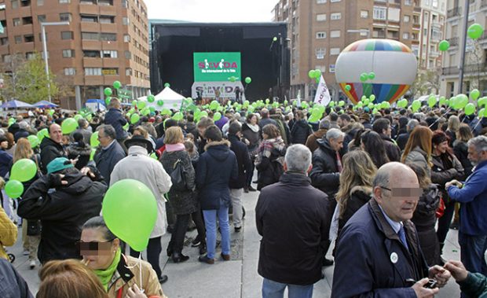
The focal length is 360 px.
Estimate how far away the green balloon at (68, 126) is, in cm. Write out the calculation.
Endpoints: (60, 125), (78, 125)
Real span ~ 27.1 cm
Span in pixels = 78 - 60 = 18 px
Distance from the camera = focal length * real span / span in pixels = 360 * 27.1 / 18 = 542.0 cm
